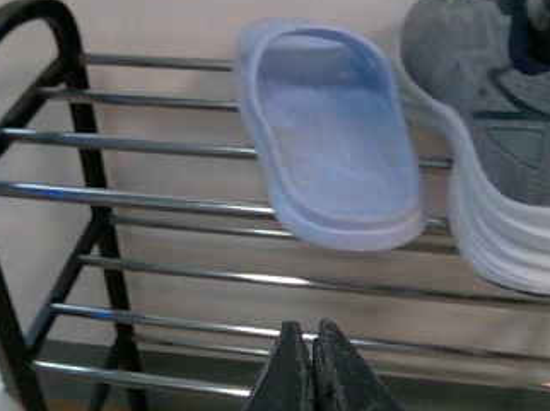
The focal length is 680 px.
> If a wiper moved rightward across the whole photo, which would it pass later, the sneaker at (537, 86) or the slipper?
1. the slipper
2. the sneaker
2.
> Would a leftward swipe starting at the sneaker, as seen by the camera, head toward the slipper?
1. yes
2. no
1.
